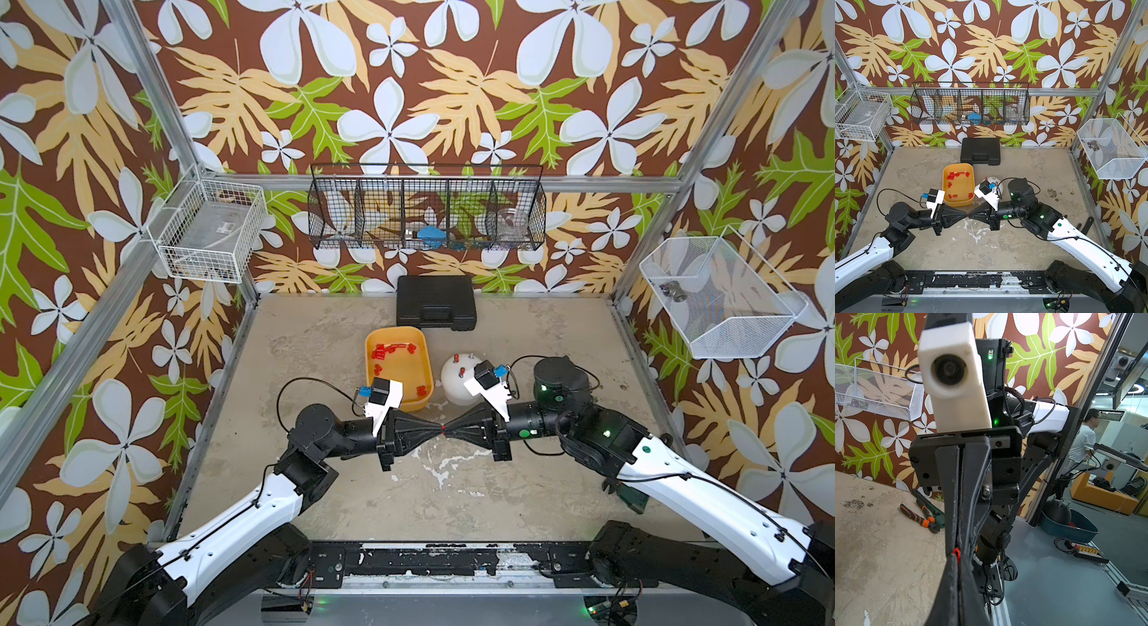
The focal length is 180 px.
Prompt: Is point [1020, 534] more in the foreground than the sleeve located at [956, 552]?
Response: no

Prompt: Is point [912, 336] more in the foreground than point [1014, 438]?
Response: no

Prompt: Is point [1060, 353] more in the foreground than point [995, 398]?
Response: no

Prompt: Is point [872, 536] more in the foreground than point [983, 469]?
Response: no

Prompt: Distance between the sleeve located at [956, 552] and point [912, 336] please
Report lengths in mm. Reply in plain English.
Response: distance from the sleeve located at [956, 552] to point [912, 336] is roughly 701 millimeters

